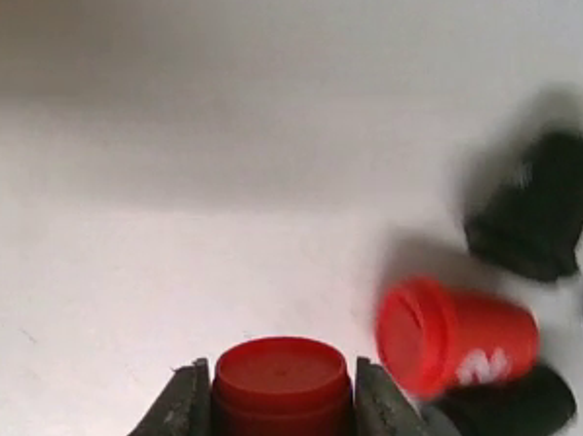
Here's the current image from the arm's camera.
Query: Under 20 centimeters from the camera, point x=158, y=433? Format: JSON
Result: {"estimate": true}
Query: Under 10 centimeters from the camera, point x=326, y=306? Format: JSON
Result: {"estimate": false}
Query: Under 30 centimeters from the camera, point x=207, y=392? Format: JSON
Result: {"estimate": true}
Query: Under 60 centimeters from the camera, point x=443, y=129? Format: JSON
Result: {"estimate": true}
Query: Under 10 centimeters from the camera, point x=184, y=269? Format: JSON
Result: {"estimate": false}
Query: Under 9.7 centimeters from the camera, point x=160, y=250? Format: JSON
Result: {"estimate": false}
